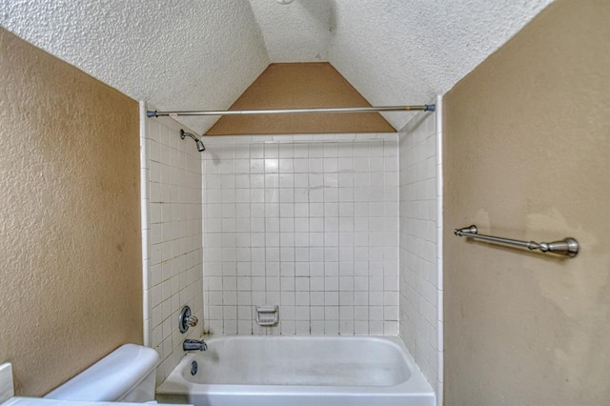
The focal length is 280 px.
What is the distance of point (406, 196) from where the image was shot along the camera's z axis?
191 centimetres

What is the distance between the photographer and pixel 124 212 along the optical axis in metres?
1.22

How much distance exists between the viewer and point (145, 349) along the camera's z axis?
115cm

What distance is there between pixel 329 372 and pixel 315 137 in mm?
1703

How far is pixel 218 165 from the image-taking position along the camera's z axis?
2.13 m

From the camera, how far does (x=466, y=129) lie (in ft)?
3.67

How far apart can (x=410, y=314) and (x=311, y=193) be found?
105cm

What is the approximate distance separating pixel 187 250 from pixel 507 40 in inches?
74.7

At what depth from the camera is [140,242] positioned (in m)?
1.34

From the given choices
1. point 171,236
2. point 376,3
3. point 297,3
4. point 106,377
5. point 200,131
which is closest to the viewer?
point 106,377

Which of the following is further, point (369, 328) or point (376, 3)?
point (369, 328)

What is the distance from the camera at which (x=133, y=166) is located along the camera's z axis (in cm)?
130

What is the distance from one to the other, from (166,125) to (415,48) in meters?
1.32

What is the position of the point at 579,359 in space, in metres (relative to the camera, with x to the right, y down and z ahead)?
(0.60, 0.34, 0.61)

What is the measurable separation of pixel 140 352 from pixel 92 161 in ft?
2.50

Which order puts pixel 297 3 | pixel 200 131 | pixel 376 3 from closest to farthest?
pixel 376 3, pixel 297 3, pixel 200 131

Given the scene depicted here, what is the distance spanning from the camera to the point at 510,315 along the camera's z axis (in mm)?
857

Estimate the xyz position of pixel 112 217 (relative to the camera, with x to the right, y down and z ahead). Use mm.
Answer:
(-780, 60, 1147)

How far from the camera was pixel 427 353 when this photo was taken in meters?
1.53

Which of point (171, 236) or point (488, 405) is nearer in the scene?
point (488, 405)

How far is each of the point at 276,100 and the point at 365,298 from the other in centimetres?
160

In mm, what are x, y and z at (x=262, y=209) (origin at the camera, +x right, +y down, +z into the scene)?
(-318, 46, 2117)

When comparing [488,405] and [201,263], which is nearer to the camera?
[488,405]
